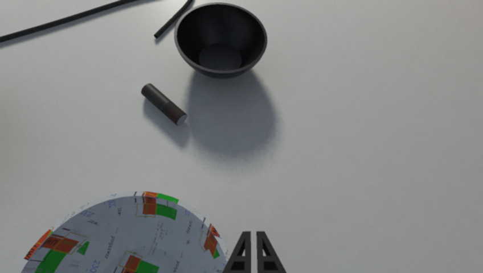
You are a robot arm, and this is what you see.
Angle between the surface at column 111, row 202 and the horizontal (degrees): 75
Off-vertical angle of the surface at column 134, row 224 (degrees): 44
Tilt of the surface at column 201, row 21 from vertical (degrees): 28
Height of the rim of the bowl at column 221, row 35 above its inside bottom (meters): 0.035
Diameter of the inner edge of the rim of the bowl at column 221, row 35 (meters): 0.087
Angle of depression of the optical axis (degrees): 65
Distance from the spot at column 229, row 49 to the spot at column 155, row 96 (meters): 0.103
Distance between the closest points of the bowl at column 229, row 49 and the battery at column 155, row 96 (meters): 0.038
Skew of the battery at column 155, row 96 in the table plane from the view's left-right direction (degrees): 41
